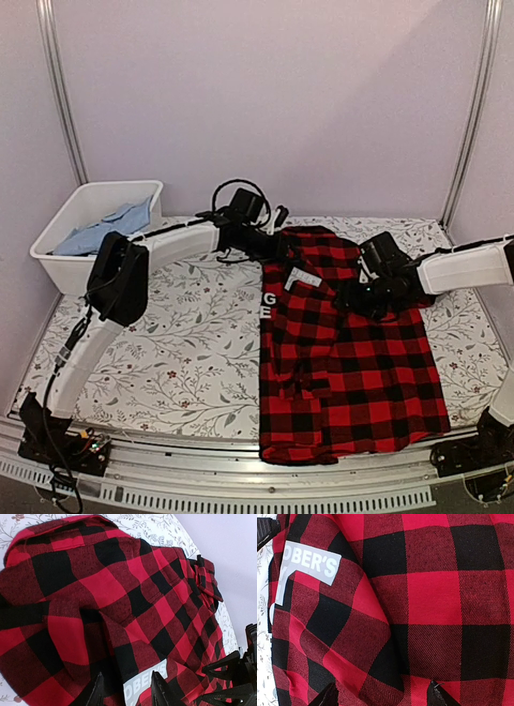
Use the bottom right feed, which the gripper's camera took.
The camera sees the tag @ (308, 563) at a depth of 13.0 cm.
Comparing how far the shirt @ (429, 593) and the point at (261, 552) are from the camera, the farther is the point at (261, 552).
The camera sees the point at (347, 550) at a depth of 12.0 cm.
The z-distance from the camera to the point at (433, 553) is 10.9 cm.
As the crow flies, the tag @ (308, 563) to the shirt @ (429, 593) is 11.1 cm.
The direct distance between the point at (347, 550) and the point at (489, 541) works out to 11.5 cm.
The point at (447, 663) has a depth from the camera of 10.1 cm.
